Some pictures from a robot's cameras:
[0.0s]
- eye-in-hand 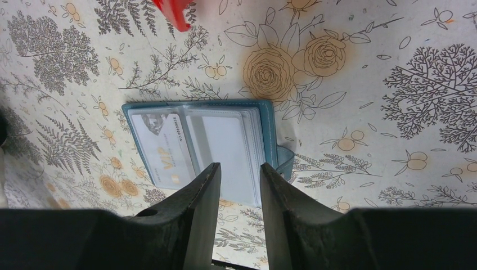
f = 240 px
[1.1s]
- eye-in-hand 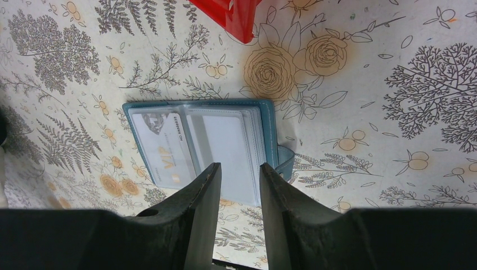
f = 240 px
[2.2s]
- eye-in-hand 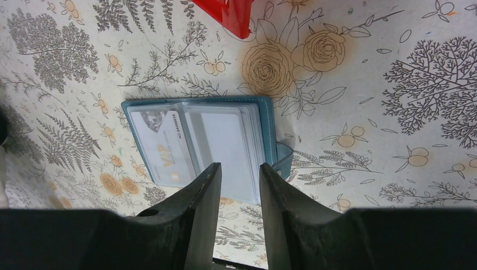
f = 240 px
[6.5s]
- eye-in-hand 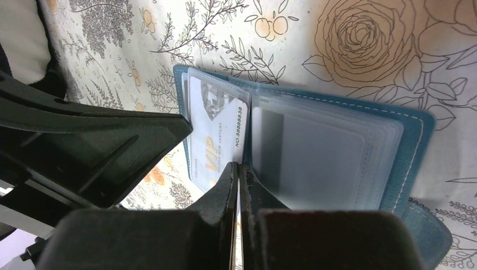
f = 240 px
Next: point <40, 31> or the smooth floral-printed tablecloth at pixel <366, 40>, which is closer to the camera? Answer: the smooth floral-printed tablecloth at pixel <366, 40>
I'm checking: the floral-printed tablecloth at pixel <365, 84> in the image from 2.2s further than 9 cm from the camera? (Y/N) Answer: Y
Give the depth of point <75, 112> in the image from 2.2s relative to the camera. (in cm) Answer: 30 cm
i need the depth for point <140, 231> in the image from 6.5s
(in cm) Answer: 3 cm
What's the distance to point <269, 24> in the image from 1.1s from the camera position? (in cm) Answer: 16 cm
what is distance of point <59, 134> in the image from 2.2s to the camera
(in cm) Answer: 34 cm
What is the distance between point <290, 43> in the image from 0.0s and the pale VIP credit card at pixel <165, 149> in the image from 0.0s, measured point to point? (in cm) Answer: 15 cm
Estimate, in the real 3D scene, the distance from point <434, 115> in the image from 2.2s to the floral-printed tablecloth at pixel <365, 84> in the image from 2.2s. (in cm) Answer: 4 cm
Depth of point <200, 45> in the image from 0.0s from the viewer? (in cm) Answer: 19 cm
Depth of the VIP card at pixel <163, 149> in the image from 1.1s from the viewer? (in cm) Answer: 24 cm
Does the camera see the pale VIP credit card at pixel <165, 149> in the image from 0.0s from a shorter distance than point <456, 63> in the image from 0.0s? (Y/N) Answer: N
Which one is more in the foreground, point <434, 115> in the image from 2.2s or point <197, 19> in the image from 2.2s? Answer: point <434, 115> in the image from 2.2s
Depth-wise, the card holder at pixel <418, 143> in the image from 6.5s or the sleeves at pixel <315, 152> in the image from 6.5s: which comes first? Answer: the card holder
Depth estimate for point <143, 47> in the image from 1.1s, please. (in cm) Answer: 21 cm
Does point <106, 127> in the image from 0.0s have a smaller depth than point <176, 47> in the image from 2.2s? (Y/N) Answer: N
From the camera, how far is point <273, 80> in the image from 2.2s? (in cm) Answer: 18 cm
